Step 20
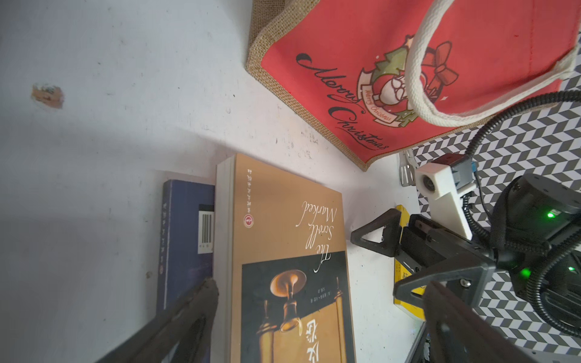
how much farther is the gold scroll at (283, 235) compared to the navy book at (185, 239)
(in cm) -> 3.8
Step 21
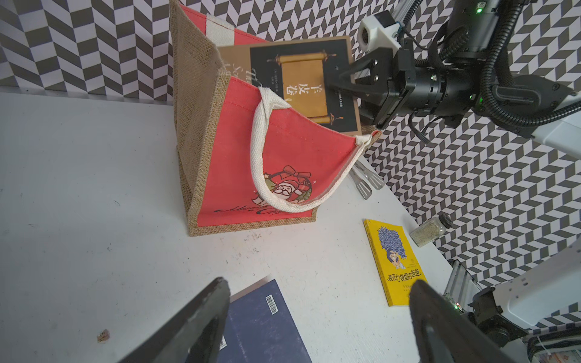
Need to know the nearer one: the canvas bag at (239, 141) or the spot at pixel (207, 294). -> spot at pixel (207, 294)
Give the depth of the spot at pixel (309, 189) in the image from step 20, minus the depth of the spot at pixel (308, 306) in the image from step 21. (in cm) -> -14.8
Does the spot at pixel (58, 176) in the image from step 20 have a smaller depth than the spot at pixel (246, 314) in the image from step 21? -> yep
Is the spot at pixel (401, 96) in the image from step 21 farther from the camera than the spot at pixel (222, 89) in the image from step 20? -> yep
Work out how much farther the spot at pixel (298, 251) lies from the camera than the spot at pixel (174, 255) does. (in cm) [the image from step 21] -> 10.8
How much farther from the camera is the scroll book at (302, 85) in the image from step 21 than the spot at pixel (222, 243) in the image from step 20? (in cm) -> 13.5
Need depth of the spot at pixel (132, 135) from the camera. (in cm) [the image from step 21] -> 39.3
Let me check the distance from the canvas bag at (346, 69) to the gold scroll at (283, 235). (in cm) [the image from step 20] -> 17.3
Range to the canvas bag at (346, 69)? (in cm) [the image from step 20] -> 21.5
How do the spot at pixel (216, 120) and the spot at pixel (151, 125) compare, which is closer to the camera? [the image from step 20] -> spot at pixel (151, 125)
